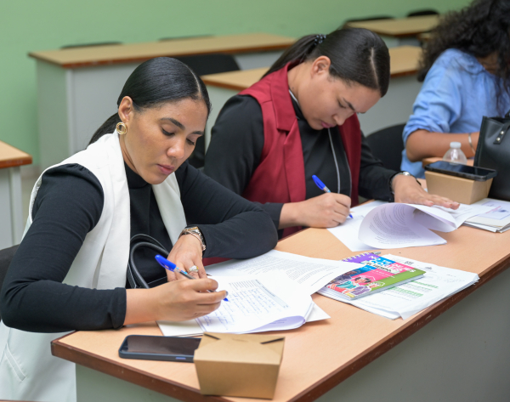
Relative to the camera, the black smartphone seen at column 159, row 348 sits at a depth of 1.27 metres.
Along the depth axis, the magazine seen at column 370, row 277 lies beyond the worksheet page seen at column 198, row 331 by 0.22 metres.
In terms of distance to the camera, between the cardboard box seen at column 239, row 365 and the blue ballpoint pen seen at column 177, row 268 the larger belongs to the blue ballpoint pen.
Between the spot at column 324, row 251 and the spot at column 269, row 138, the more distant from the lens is the spot at column 269, row 138.
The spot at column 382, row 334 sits 1.35 metres from the camera.
